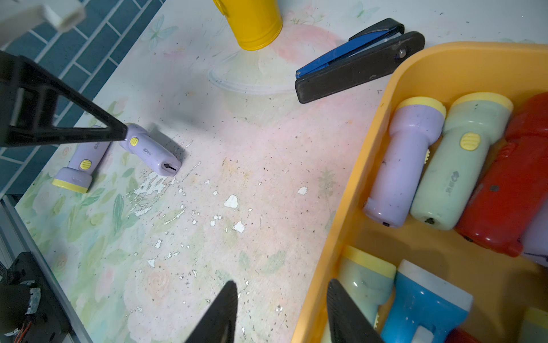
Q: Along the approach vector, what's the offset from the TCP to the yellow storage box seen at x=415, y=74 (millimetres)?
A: Roughly 145 mm.
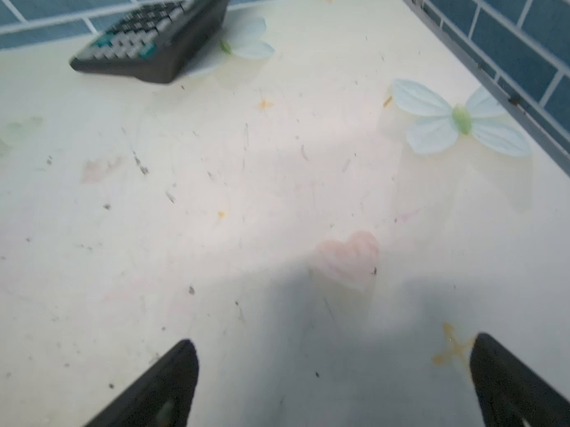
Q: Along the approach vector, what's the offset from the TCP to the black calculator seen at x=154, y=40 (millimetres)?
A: Roughly 227 mm.
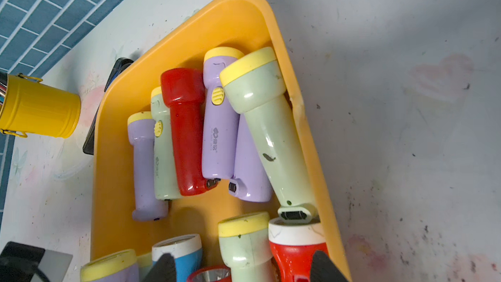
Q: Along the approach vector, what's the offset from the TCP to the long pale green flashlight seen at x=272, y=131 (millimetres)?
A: Roughly 94 mm.
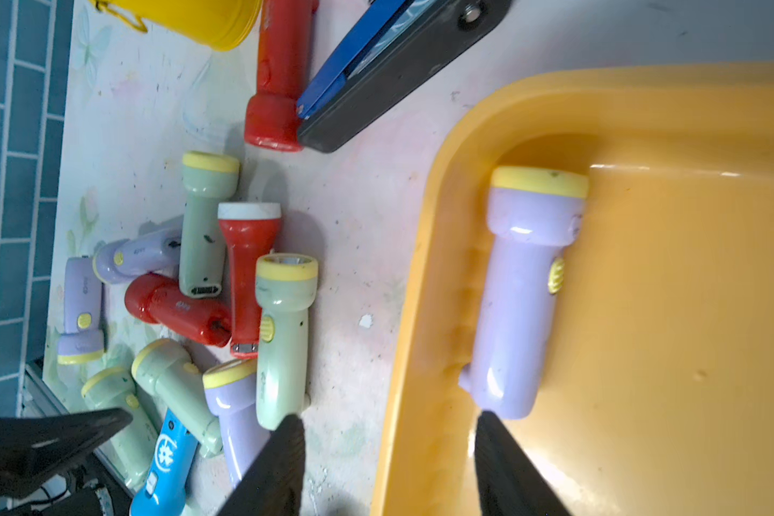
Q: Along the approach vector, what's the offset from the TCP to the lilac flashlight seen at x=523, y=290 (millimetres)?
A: Roughly 85 mm.
